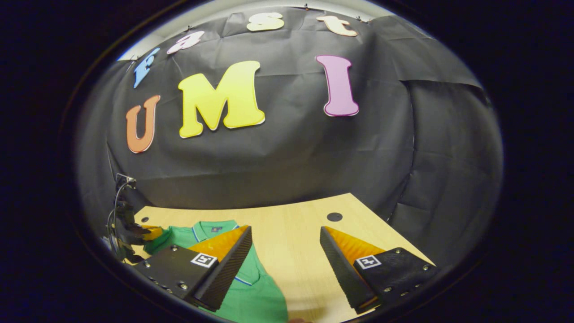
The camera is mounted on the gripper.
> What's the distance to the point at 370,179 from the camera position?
~57.5 cm
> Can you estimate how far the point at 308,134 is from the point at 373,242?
~44.5 cm
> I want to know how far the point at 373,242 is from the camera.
~28.7 cm
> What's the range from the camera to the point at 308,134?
~49.8 cm
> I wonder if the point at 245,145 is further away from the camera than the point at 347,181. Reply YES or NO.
NO
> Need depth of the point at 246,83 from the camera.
~44.3 cm
